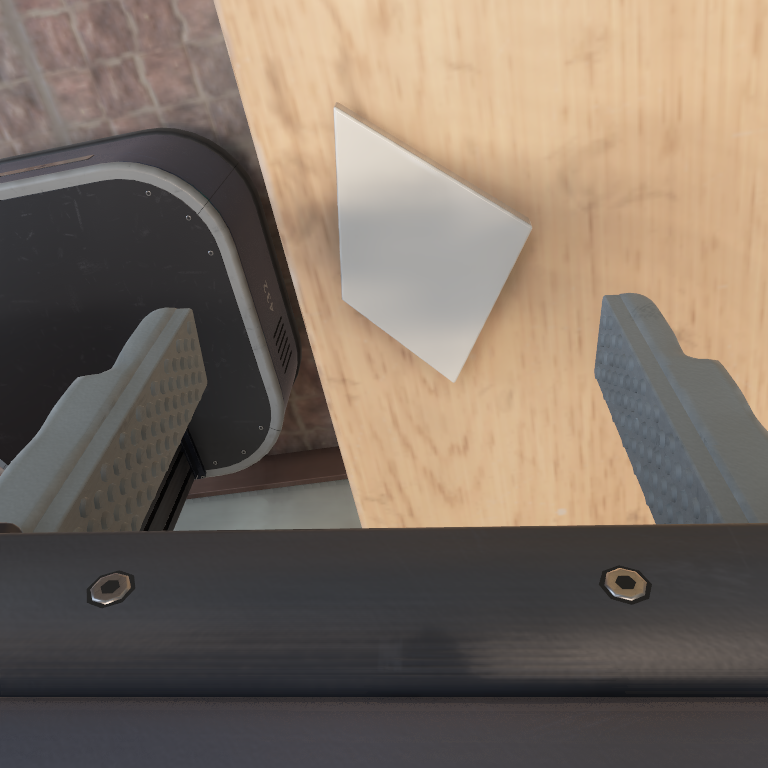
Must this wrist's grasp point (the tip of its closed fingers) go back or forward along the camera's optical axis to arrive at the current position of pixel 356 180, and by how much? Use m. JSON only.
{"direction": "forward", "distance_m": 0.054}

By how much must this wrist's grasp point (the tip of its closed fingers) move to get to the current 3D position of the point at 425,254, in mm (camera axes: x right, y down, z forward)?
(10, -31, 65)

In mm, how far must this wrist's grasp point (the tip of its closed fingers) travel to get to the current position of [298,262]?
89

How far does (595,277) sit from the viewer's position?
0.239 m

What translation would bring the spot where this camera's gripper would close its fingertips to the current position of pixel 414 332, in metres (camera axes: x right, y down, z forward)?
(0.008, -0.007, 0.080)

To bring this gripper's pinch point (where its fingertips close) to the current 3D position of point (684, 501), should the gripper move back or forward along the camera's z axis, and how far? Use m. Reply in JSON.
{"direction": "back", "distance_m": 0.056}

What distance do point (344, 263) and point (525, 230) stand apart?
0.057 meters

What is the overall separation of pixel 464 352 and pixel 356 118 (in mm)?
84

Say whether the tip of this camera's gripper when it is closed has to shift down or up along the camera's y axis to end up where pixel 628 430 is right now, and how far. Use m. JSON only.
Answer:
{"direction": "down", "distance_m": 0.019}

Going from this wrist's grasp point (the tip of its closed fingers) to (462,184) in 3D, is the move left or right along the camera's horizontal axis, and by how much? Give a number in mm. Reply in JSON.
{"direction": "right", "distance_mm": 21}

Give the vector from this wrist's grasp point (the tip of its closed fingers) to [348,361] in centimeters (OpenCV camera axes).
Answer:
(-1.5, 0.2, 9.6)

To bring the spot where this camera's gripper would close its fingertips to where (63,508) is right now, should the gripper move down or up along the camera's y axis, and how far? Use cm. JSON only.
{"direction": "down", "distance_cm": 2.8}

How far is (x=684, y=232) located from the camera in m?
0.230

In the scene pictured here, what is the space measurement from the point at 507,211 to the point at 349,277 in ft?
0.176

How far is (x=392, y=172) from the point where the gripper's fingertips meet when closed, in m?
0.074

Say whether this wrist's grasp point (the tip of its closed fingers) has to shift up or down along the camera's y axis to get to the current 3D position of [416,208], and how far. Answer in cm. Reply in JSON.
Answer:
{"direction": "up", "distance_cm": 4.4}

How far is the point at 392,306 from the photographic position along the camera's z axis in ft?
0.784

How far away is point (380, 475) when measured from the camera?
0.287m

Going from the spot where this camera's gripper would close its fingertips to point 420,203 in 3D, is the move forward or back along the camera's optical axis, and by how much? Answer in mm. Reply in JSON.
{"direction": "forward", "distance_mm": 57}

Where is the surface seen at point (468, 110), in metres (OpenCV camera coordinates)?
(0.025, -0.080, 0.213)
